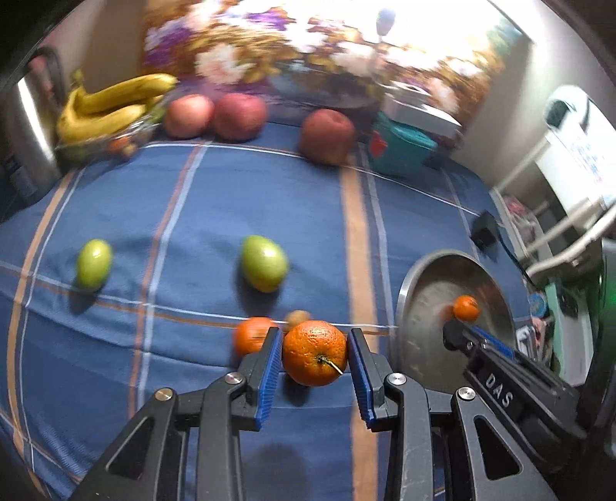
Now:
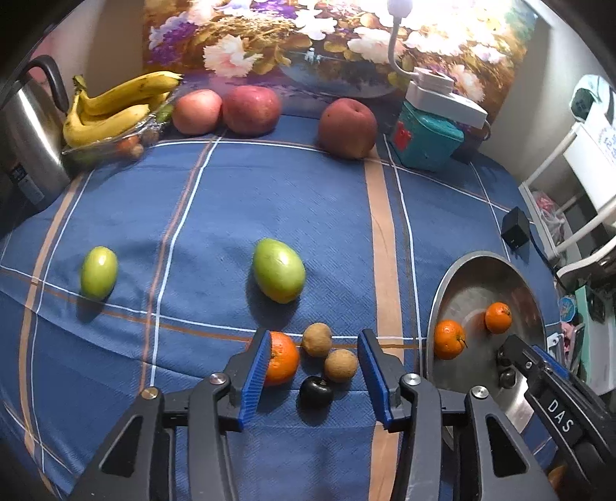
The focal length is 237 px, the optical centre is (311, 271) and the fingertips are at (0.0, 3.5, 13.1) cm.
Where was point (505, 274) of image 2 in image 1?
[472, 270]
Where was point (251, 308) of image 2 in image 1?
[237, 297]
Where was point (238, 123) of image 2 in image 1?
[226, 129]
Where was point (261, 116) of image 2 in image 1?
[248, 122]
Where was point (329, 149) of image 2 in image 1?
[309, 156]
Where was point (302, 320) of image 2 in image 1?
[284, 308]
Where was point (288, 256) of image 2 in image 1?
[274, 251]
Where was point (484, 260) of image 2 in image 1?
[451, 258]
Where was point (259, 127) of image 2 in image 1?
[245, 133]
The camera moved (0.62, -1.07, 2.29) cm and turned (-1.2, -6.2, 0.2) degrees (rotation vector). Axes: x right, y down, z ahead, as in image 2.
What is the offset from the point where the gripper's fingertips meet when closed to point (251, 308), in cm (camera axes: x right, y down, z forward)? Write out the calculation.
In image 1: (237, 297)
Lens distortion: small
With the camera's turn undone = (237, 297) rotated by (1.2, 6.2, -0.2) degrees = (265, 292)
Disparity in y = 292 - 308 = -16 px
Pixels from centre = 292 - 271 = 21 px
Depth = (focal length · move down - pixels from centre · move ahead) / disparity = (237 · (-1.07) - 21 · 2.29) / (-16) = (-253.59 - 48.09) / (-16) = -301.68 / (-16) = 18.9 cm
Right of the camera ≈ -5.0 cm
Down from the camera ≈ 3.1 cm
Offset = (right, down, depth) - fingertips = (-5.0, 3.1, 18.9) - (0.0, 3.5, 13.1) = (-5.0, -0.4, 5.8) cm
If I closed now, would that point be between the fingertips? no
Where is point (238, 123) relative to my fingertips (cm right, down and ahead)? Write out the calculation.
In image 1: (226, 129)
Lens distortion: too large to triangulate
Depth by eye ≈ 24.5 cm
Right of the camera ≈ -9.2 cm
Down from the camera ≈ -18.6 cm
Offset = (right, down, depth) - fingertips = (-9.2, -18.6, 24.5) - (0.0, 3.5, 13.1) = (-9.2, -22.1, 11.4) cm
If I closed now, would that point be between the fingertips? no
